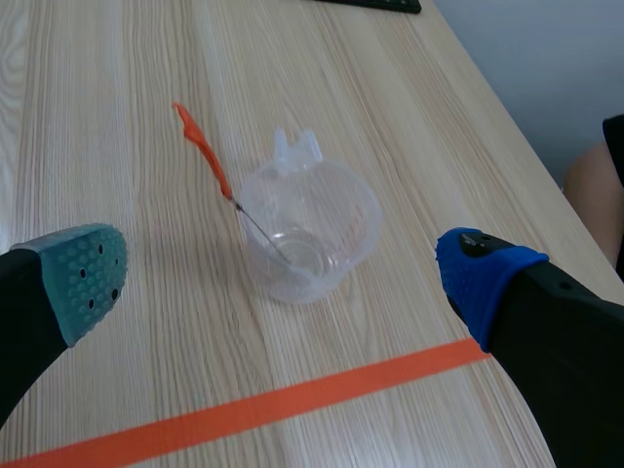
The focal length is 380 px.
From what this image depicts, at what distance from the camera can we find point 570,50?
65.8 cm

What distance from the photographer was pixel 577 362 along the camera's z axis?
0.07 m

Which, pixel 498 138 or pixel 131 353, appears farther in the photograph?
pixel 498 138

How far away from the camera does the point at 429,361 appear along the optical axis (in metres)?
0.31

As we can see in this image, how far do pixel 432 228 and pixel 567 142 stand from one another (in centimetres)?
58.8

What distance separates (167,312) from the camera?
27.9 centimetres

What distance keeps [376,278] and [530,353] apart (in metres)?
0.26

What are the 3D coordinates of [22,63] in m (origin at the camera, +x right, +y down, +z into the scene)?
(-0.279, -0.159, 0.356)

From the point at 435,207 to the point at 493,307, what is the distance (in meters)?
0.32

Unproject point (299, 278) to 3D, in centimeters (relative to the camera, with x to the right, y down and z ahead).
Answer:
(-1.3, 3.2, 26.5)

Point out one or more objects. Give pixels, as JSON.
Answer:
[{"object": "clear cup", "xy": [310, 233]}]

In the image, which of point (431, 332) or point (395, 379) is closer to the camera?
point (395, 379)

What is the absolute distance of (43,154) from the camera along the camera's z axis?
31.6 cm

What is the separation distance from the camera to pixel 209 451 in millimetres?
242

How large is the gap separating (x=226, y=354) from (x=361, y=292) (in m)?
0.12

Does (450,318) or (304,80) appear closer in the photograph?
(450,318)

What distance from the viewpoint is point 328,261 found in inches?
13.04

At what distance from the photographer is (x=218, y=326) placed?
0.930 ft
